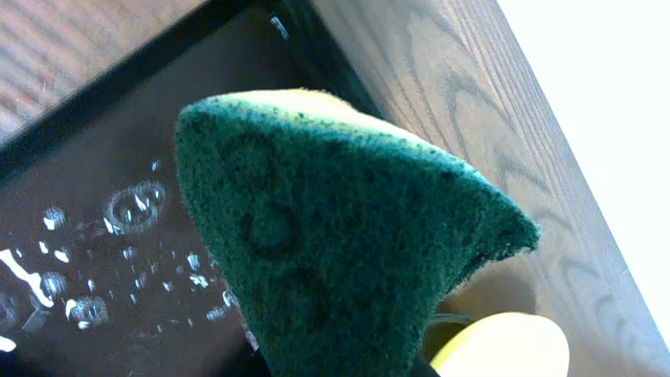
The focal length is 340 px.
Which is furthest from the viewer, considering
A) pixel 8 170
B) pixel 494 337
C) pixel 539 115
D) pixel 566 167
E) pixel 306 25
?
pixel 566 167

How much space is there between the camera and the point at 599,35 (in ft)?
0.933

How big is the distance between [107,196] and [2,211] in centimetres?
4.6

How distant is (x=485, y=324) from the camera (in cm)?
32.8

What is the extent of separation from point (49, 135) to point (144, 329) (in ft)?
0.415

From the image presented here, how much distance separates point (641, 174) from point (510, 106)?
17.4 cm

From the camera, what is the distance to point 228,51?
0.713ft

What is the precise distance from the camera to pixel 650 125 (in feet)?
1.052

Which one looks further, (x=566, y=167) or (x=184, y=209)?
(x=566, y=167)

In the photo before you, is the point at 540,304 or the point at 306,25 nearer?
the point at 306,25

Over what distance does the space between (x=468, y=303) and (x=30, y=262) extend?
0.371 metres

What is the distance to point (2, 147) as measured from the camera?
15.5cm

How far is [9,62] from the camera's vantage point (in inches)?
6.69

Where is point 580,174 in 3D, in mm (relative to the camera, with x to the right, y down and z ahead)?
(316, -19, 439)

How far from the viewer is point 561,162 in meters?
0.417

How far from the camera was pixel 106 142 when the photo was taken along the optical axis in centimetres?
19.2

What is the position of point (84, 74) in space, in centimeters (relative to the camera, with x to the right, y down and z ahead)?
(-13.9, -6.3, 18.5)
